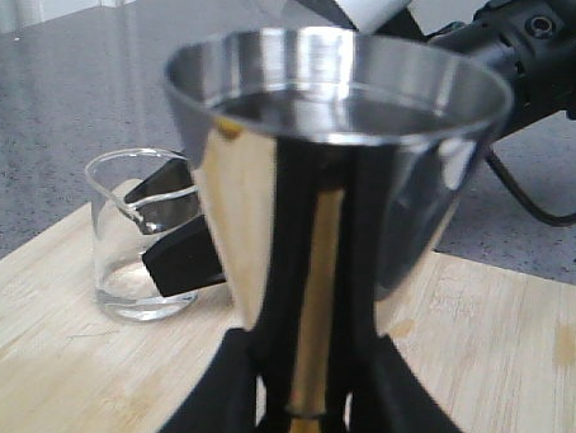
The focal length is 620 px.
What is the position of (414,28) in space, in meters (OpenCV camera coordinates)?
(0.049, -0.072, 0.238)

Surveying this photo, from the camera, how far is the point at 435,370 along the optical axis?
25.6cm

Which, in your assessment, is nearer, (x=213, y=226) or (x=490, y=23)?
(x=213, y=226)

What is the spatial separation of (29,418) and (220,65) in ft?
0.593

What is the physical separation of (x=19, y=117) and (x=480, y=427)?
0.430 meters

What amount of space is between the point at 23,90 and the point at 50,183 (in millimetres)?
189

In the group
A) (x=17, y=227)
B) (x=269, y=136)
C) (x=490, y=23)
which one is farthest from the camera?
(x=17, y=227)

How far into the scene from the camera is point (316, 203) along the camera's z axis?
2.72 inches

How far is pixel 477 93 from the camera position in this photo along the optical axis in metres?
0.097

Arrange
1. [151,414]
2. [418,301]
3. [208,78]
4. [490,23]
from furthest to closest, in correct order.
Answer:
[418,301], [490,23], [151,414], [208,78]

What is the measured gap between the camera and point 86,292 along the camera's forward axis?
11.49 inches

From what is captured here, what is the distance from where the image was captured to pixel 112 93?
57.0 cm

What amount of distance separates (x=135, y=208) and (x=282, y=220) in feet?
0.680

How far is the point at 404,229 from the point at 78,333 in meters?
0.224

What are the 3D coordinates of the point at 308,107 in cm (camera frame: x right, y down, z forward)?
(0.3, -1.8, 10.3)

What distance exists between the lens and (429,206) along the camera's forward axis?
0.243ft

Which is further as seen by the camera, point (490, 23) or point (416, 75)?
point (490, 23)

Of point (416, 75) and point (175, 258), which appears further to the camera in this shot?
point (175, 258)

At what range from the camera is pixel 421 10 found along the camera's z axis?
3.043 feet

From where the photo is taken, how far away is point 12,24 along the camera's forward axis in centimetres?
73.6

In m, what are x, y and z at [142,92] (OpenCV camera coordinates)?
(-0.133, -0.114, 0.577)

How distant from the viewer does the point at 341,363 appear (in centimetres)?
8.9

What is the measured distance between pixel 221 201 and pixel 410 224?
23mm
